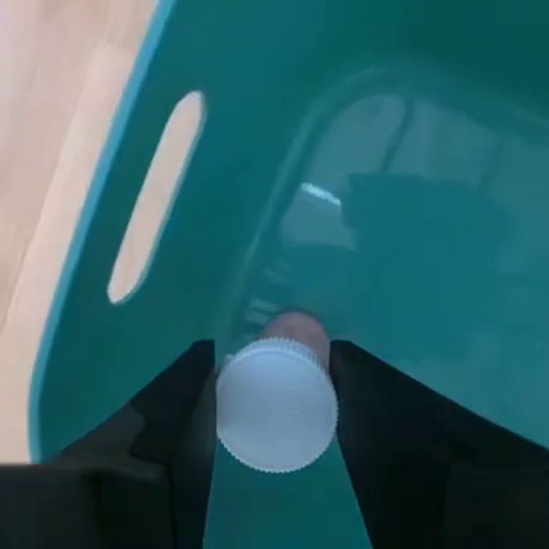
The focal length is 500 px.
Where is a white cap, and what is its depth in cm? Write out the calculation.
Position in the image: (276, 394)
Edges: (277, 339), (277, 471)
Size in the image = 471 - 339 = 132 px
Physical size ≈ 2.7 cm
Depth = focal length × physical size / size in the image = 500 × 2.7 / 132 = 10.2 cm
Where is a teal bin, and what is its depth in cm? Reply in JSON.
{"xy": [446, 192], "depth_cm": 14.3}
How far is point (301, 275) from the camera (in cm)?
15.7
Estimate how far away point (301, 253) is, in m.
0.156
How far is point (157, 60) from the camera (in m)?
0.084
